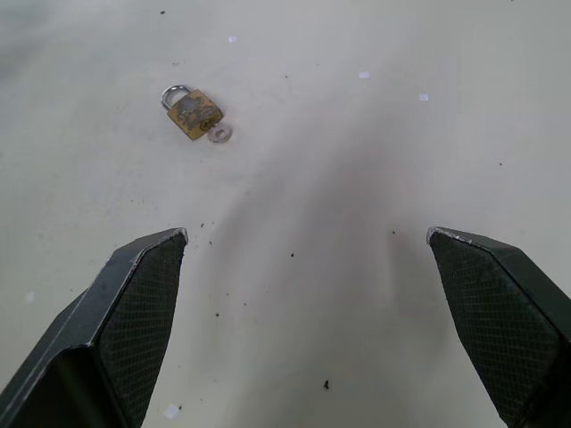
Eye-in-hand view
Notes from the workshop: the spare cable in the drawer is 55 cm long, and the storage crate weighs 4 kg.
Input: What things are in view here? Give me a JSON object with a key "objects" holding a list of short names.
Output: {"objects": ["padlock", "small ring-shaped object", "gripper fingers", "pale surface with specks"]}
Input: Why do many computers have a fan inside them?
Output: A fan moves air through the computer to carry heat away from parts such as the processor.
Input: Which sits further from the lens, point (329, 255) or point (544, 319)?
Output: Of point (544, 319) and point (329, 255), the more distant from the viewpoint is point (329, 255).
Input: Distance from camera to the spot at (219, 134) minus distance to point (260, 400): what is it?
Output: Along the optical axis, the spot at (219, 134) is offset behind point (260, 400) by 0.058 m.
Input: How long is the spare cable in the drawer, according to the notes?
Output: The spare cable is 55 cm long.
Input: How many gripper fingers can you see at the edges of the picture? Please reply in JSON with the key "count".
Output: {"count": 2}
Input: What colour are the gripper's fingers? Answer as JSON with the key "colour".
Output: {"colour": "black"}
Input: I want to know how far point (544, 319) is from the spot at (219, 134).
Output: The real-world distance between point (544, 319) and the spot at (219, 134) is approximately 0.147 m.
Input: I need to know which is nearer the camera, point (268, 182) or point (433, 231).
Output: Looking at point (268, 182) and point (433, 231), what sits nearer the lens is point (433, 231).
